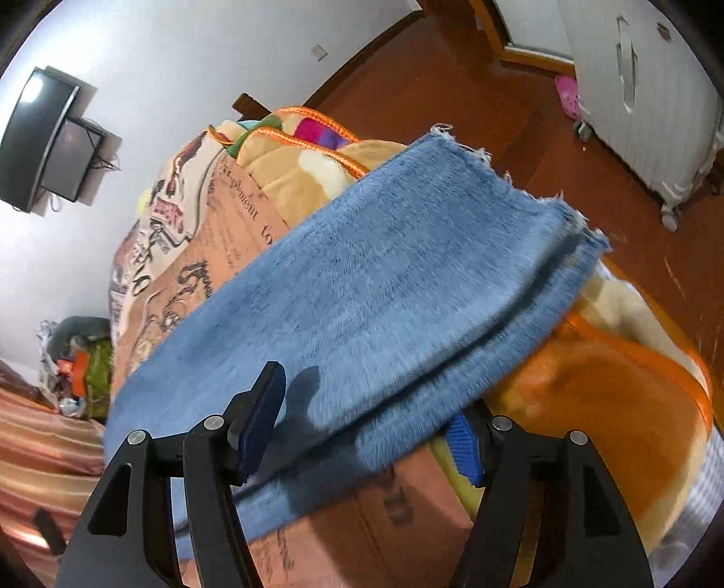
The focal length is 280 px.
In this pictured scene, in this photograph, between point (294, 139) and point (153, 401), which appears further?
point (294, 139)

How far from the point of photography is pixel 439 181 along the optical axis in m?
0.126

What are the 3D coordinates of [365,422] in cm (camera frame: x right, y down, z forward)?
(0.4, 4.4, 9.4)

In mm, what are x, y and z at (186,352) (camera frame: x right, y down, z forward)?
(-122, 38, 176)

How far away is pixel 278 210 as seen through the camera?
0.212 metres

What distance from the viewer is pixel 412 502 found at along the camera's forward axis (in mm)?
70

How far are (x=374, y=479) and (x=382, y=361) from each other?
0.144 feet

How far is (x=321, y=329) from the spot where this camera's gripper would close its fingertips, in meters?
0.028

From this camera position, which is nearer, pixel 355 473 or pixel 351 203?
pixel 355 473

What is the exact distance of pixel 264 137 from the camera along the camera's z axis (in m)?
0.260

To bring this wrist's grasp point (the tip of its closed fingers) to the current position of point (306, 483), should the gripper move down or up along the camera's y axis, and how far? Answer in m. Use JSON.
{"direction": "down", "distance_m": 0.034}

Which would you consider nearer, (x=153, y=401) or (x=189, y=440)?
(x=189, y=440)

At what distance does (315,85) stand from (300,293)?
1744 mm

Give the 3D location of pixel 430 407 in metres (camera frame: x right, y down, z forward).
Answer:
(0.026, 0.036, 0.088)

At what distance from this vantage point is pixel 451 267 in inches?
4.40

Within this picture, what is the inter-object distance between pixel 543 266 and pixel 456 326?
4.6 centimetres

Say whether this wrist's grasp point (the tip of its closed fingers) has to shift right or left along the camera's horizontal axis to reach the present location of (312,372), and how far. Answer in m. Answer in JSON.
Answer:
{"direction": "left", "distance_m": 0.019}

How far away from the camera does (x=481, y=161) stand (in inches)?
4.70

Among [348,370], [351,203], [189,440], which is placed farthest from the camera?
[351,203]

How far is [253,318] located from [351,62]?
185.5cm

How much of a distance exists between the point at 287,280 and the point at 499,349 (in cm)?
11.2

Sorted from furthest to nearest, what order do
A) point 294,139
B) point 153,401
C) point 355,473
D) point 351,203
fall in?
point 294,139 → point 153,401 → point 351,203 → point 355,473

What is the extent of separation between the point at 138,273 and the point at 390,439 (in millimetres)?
499

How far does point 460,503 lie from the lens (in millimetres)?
63

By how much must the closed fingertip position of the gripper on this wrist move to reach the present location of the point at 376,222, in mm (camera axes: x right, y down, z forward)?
(10, -75, 6)

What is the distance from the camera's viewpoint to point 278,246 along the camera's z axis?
161mm

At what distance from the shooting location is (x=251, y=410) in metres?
0.079
